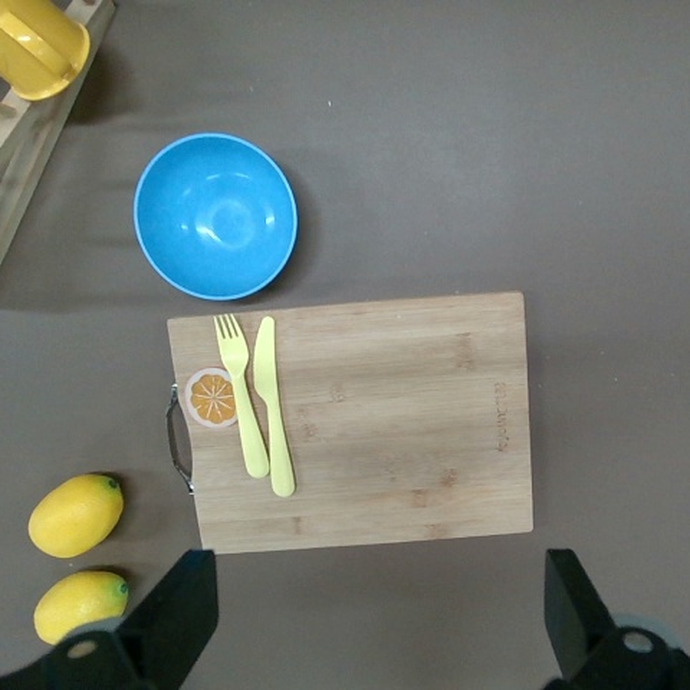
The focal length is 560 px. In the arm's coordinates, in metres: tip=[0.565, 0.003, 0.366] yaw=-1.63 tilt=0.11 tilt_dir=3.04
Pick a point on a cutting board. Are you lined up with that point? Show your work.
Cutting board: pixel (404, 391)
Spot straight below the gripper: (407, 341)
Gap right in the picture: about -0.004 m
Gap up in the picture: about -0.047 m
Picture right, in the arm's axes = (cos(yaw), sin(yaw)) = (cos(-1.63), sin(-1.63)) = (-0.059, -0.998)
Picture up, in the arm's axes = (-sin(yaw), cos(yaw)) = (0.998, -0.059)
Move = gap right * picture right + gap up * picture up = -0.004 * (-0.059, -0.998) + (-0.047) * (0.998, -0.059) = (-0.047, 0.007) m
New position = tip + move = (0.565, 0.003) + (-0.047, 0.007) = (0.518, 0.010) m
Length of the move = sqrt((-0.047)^2 + 0.007^2) = 0.048 m
Lined up (within 0.02 m)? 0.048 >= 0.02, so no
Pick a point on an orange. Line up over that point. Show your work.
Orange: pixel (209, 391)
Spot straight below the gripper: (407, 341)
Gap right in the picture: about -0.187 m
Gap up in the picture: about -0.042 m
Picture right, in the arm's axes = (cos(yaw), sin(yaw)) = (cos(-1.63), sin(-1.63)) = (-0.059, -0.998)
Picture up, in the arm's axes = (-sin(yaw), cos(yaw)) = (0.998, -0.059)
Move = gap right * picture right + gap up * picture up = -0.187 * (-0.059, -0.998) + (-0.042) * (0.998, -0.059) = (-0.031, 0.189) m
New position = tip + move = (0.565, 0.003) + (-0.031, 0.189) = (0.534, 0.192) m
Length of the move = sqrt((-0.031)^2 + 0.189^2) = 0.192 m
Lined up before the move (within 0.02 m)? 0.192 >= 0.02, so no
